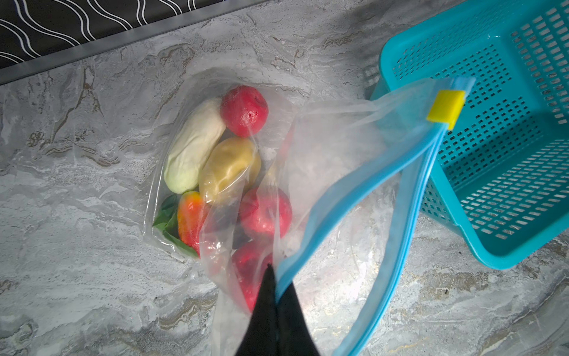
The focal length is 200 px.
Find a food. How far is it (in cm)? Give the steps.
Position in the image: (244, 104)
Endpoints: (225, 123), (264, 98)
Apparent span = sqrt((264 - 225)^2 + (123 - 98)^2) = 46 px
Actual span ≈ 5.9 cm
Depth = focal length * actual span / apparent span = 200 * 5.9 / 46 = 25.7 cm
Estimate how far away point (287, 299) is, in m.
0.073
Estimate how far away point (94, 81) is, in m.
0.291
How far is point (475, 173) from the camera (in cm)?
32.6
